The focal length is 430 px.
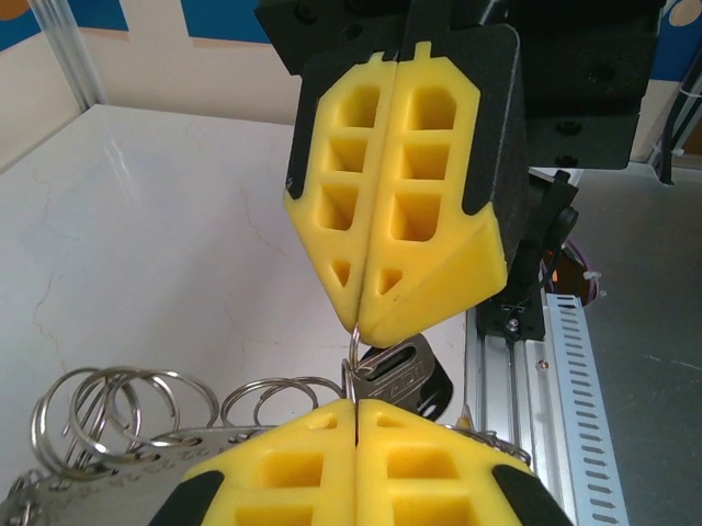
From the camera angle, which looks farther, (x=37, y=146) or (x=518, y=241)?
(x=37, y=146)

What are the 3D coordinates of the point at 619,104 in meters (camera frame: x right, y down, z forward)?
(0.072, -0.042, 0.115)

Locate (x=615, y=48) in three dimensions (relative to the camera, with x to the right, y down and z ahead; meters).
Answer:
(0.065, -0.052, 0.105)

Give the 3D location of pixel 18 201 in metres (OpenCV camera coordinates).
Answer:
(-0.476, -0.088, 0.609)

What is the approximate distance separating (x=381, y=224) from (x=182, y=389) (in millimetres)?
382

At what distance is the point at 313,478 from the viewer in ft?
0.236

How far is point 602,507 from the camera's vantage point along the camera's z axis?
0.343m

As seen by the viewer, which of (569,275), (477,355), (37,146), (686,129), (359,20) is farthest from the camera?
(37,146)

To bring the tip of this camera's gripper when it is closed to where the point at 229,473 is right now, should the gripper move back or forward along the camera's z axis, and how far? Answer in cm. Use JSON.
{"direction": "back", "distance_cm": 3.0}

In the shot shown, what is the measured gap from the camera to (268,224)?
1.906 feet

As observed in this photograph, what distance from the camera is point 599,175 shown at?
665 millimetres

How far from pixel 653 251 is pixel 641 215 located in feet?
0.247

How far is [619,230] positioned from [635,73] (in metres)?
0.552

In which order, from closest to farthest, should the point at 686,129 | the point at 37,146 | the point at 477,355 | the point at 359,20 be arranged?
the point at 359,20 < the point at 477,355 < the point at 686,129 < the point at 37,146

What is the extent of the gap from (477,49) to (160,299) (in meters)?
0.476

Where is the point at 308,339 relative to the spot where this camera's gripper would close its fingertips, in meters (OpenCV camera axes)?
(-0.047, 0.046, 0.359)

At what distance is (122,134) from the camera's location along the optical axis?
743 millimetres

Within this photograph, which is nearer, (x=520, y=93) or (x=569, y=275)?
(x=520, y=93)

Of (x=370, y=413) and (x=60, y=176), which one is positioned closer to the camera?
(x=370, y=413)

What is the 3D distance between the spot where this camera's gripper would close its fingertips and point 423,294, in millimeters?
31

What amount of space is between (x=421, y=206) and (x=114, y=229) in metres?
0.582

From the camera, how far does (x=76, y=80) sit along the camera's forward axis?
0.796m

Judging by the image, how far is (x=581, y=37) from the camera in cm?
10.5

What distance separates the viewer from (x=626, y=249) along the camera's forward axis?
1.811ft

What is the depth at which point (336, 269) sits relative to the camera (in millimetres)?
99

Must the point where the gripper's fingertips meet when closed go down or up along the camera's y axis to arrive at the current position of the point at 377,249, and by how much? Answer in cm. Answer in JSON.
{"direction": "up", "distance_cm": 3.8}

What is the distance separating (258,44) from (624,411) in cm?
71.4
